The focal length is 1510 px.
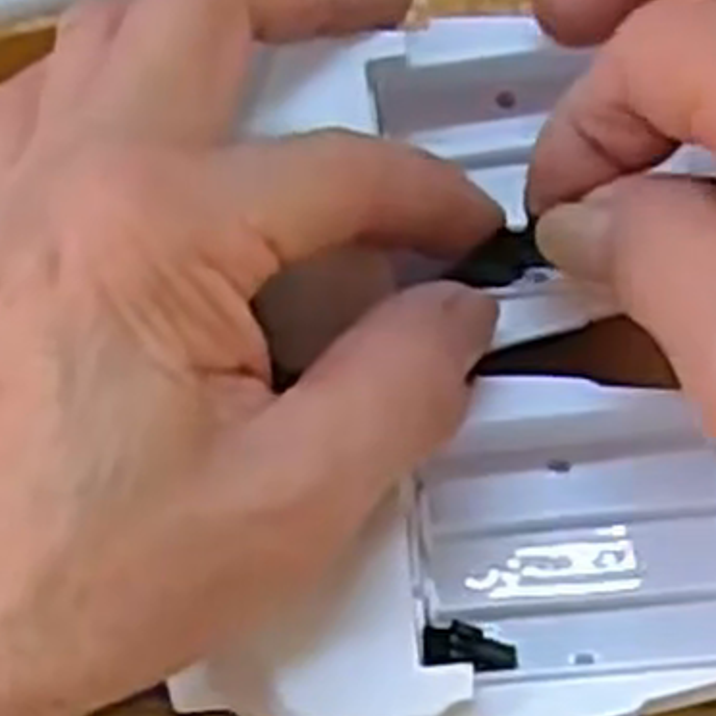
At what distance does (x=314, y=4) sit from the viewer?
26.2 cm

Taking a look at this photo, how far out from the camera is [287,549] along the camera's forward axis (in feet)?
0.751

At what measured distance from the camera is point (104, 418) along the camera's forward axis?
21.4 cm

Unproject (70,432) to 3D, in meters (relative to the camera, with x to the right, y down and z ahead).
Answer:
(-0.041, 0.011, 0.215)

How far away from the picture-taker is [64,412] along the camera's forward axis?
21.5cm

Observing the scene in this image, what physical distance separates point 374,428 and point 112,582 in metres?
0.047

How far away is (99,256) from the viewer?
0.215 m

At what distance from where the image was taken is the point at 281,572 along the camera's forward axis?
0.758 feet

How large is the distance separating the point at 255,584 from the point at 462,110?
0.113m

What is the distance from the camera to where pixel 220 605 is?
228 mm

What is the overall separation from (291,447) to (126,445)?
25 millimetres

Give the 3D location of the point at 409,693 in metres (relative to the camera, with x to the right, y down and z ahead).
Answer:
(0.008, 0.054, 0.243)

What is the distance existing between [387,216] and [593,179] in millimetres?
36

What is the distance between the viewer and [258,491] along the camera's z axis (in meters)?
0.222

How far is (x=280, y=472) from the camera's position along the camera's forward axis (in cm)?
22.3

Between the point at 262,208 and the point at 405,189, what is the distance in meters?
0.032

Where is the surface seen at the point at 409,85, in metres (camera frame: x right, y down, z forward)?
(0.010, -0.053, 0.291)
